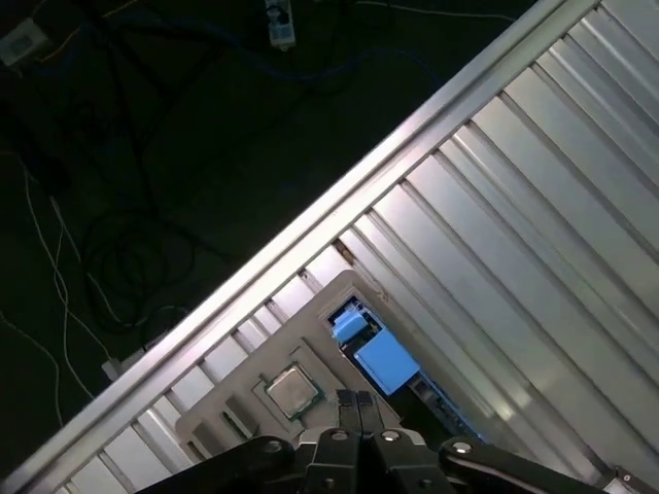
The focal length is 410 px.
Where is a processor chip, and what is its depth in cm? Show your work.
Location: (291, 390)
Endpoints: (279, 375), (306, 408)
Apparent size = sqrt((306 - 279)^2 + (408 - 375)^2) = 43 px
Real size: about 3.5 cm
Distance from the camera = focal length * real size / apparent size = 410 * 3.5 / 43 = 33.4 cm
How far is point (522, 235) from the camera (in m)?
0.35
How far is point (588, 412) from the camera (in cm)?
34.6
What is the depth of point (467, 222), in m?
0.36
